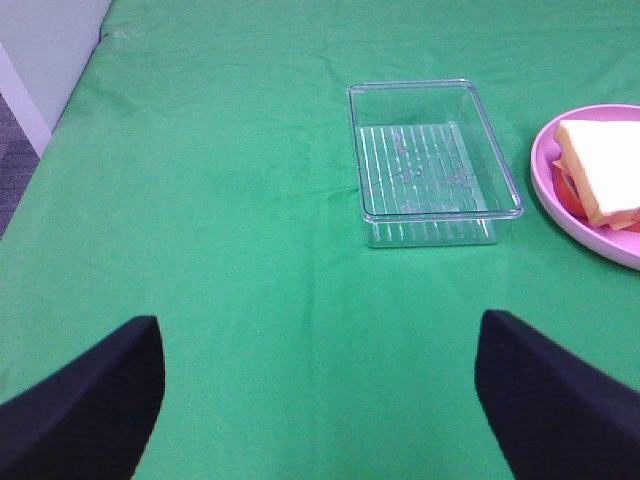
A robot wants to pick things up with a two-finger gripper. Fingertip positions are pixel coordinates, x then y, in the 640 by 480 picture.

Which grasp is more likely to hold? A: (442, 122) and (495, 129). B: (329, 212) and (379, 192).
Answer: B

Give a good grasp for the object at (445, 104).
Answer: [[458, 158], [505, 152]]

